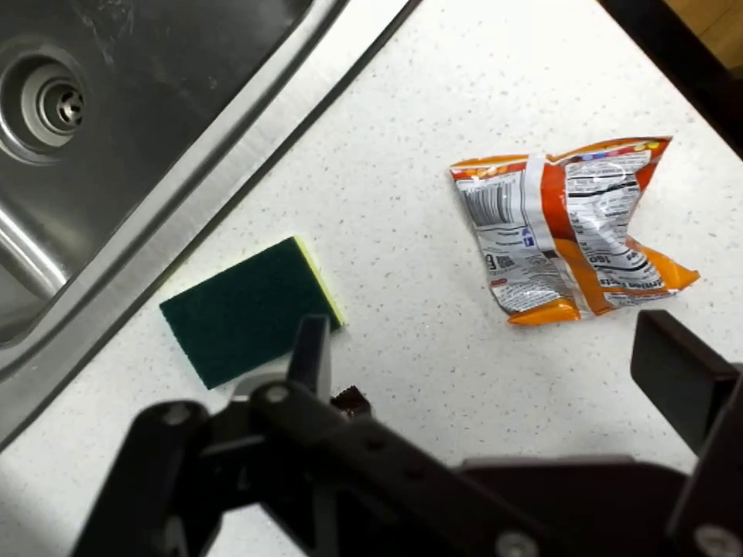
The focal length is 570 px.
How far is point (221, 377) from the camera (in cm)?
40.0
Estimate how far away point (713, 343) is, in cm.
36.3
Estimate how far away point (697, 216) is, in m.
0.35
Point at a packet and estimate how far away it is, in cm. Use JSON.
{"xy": [551, 206], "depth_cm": 33.3}
